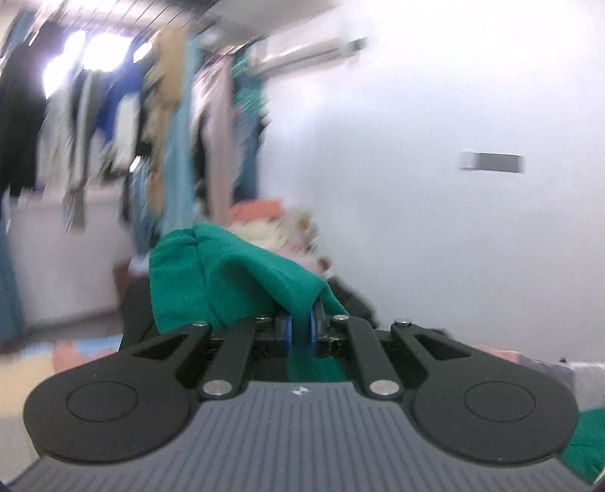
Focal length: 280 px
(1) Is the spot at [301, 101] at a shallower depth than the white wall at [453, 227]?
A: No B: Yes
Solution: A: No
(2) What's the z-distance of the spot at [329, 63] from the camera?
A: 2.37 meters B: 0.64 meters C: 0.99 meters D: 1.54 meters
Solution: D: 1.54 meters
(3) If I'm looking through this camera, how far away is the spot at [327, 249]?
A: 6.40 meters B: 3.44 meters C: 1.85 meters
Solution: C: 1.85 meters
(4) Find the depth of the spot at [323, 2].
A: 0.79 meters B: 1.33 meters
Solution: B: 1.33 meters
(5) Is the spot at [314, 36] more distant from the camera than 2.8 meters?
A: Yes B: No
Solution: B: No
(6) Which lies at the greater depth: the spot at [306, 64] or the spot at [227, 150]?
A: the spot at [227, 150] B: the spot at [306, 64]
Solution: B: the spot at [306, 64]
